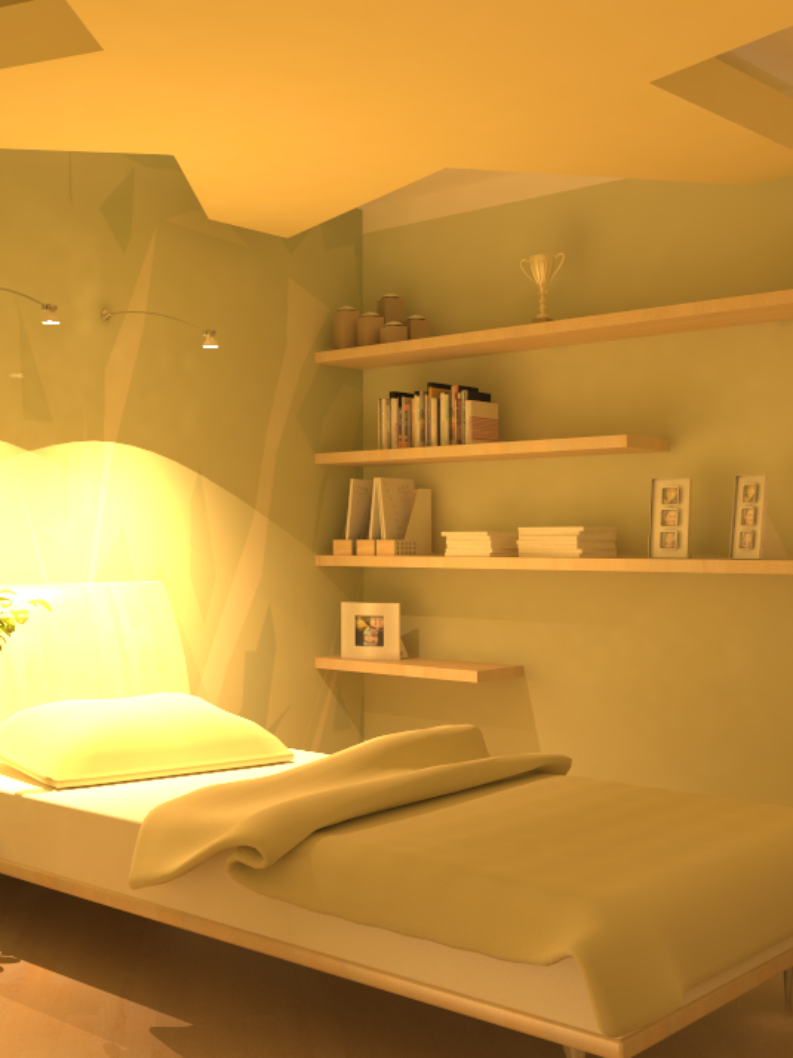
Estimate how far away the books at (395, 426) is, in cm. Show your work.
Opposite edges: (394, 399), (394, 447)
True size ≈ 18.3 cm
Apparent size = 447 - 399 = 48 px
Focal length ≈ 1310 px
Depth = focal length · true size / apparent size = 1310 · 18.3 / 48 = 499.4 cm
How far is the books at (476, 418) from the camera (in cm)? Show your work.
Opposite edges: (473, 388), (474, 442)
True size ≈ 20.1 cm
Apparent size = √((474 - 473)² + (442 - 388)²) = 54 px
Depth = focal length · true size / apparent size = 1310 · 20.1 / 54 = 487.6 cm
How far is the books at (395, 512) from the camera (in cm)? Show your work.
Opposite edges: (395, 478), (395, 539)
True size ≈ 23.7 cm
Apparent size = 539 - 478 = 61 px
Depth = focal length · true size / apparent size = 1310 · 23.7 / 61 = 509.0 cm
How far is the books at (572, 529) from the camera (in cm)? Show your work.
Opposite edges: (518, 531), (614, 529)
True size ≈ 33.4 cm
Apparent size = √((614 - 518)² + (531 - 529)²) = 96 px
Depth = focal length · true size / apparent size = 1310 · 33.4 / 96 = 455.8 cm
